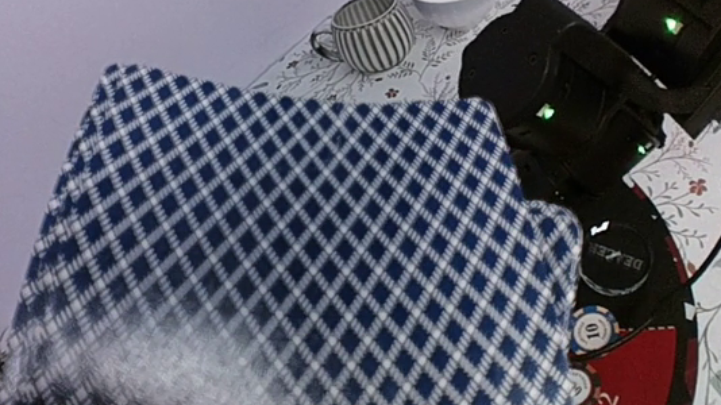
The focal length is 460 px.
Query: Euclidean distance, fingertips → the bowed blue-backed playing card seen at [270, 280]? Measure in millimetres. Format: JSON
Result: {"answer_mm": 56}
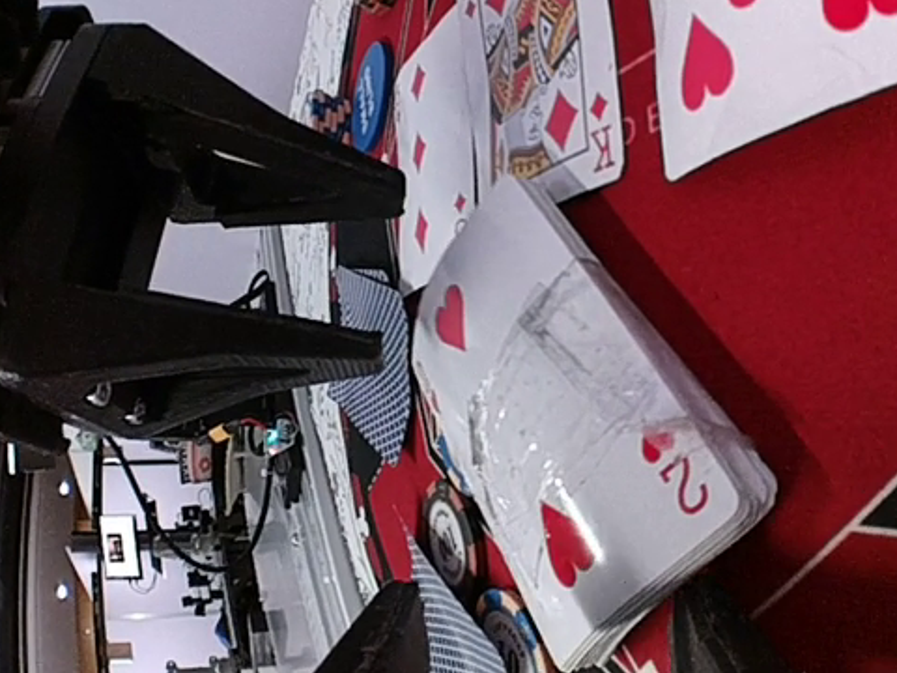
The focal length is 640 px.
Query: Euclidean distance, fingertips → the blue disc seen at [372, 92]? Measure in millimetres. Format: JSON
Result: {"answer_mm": 218}
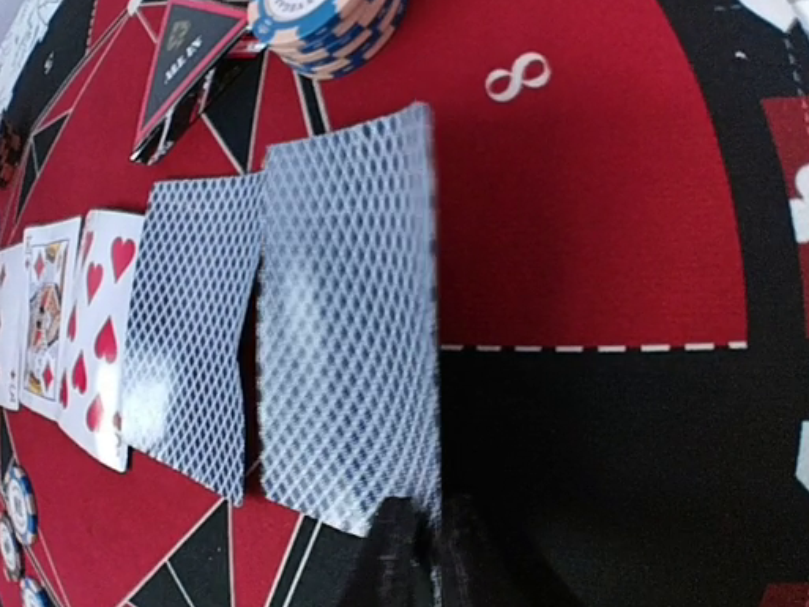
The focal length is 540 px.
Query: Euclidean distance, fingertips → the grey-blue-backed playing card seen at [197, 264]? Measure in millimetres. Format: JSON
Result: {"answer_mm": 92}
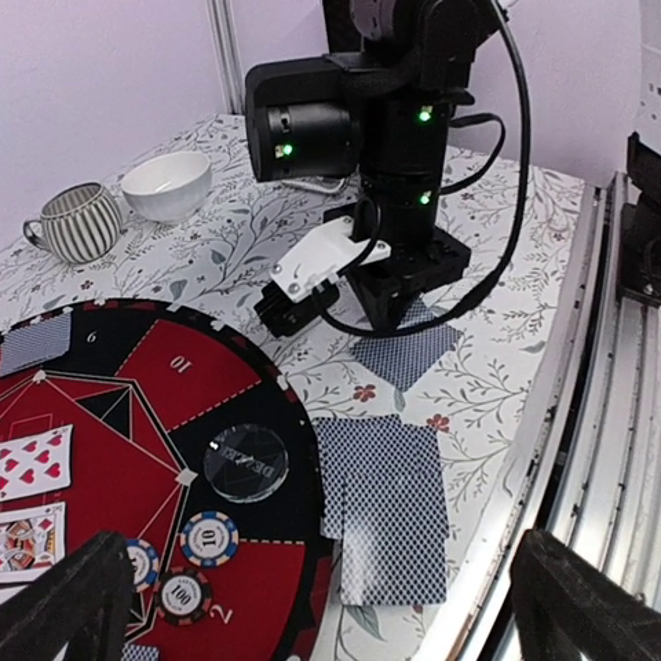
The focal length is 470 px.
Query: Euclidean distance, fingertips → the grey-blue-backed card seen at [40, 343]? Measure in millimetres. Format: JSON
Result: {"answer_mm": 443}
